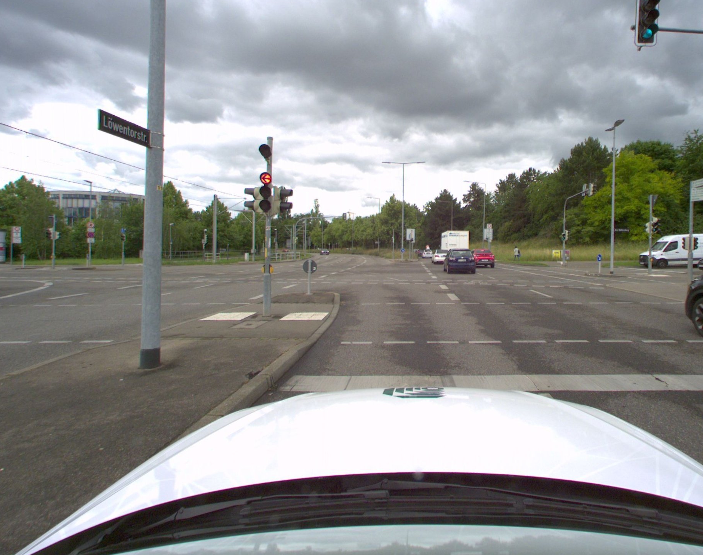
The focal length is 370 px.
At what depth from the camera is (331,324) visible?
298 inches

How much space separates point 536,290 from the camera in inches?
476

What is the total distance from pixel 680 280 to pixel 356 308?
15.5m

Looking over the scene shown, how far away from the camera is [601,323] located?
6.81 metres

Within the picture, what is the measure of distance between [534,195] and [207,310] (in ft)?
194

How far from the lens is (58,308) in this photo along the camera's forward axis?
1141 centimetres

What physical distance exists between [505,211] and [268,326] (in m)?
73.0

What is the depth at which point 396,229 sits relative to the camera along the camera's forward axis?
198 ft

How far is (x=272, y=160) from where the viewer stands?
27.6ft

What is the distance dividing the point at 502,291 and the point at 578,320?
5.06m

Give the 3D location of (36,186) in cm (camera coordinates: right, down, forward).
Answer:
(-4503, -1347, 6130)

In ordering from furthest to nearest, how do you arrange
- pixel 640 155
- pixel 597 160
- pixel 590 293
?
pixel 597 160, pixel 640 155, pixel 590 293

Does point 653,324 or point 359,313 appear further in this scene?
point 359,313

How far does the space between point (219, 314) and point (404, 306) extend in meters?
4.35

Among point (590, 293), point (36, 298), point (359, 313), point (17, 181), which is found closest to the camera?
point (359, 313)

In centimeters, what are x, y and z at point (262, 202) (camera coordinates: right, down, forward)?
(-180, -156, 807)

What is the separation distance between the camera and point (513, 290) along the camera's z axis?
12.3 m

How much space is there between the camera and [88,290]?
640 inches

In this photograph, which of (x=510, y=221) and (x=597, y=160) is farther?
(x=510, y=221)

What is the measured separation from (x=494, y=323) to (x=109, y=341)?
6.76m

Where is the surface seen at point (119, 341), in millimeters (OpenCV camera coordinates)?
(-3766, 1014, 7013)

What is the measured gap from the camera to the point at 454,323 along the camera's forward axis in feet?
24.2

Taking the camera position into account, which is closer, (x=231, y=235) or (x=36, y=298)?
(x=36, y=298)
